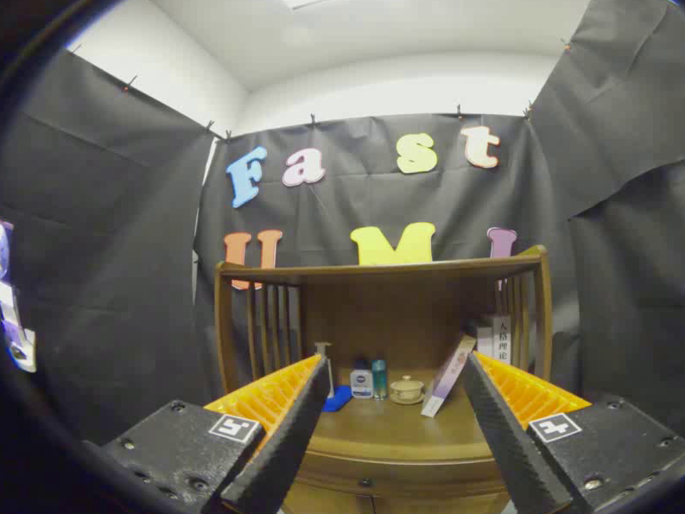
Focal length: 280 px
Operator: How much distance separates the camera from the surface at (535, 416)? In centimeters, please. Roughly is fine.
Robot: approx. 7 cm
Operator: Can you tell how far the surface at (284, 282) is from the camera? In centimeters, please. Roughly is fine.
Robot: approx. 63 cm
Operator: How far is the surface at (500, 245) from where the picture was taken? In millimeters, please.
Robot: approx. 986 mm
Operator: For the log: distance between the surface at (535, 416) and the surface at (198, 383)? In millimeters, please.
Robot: approx. 1439 mm
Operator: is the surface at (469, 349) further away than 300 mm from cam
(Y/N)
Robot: Y
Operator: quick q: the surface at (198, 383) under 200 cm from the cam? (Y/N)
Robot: Y
